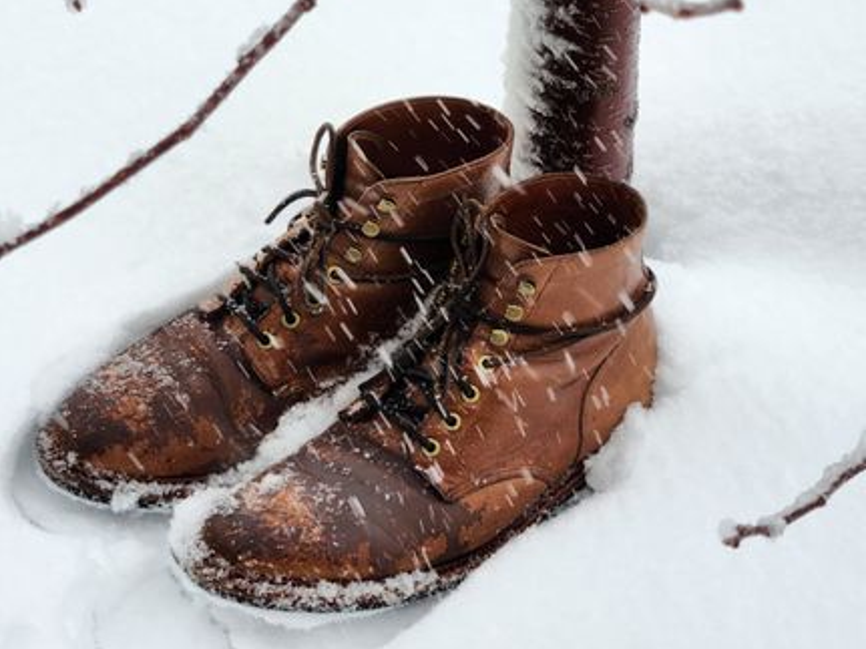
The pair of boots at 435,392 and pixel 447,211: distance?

4.2 inches

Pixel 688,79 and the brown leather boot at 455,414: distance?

17.2 inches

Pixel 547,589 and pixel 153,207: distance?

17.6 inches

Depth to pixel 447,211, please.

40.8 inches

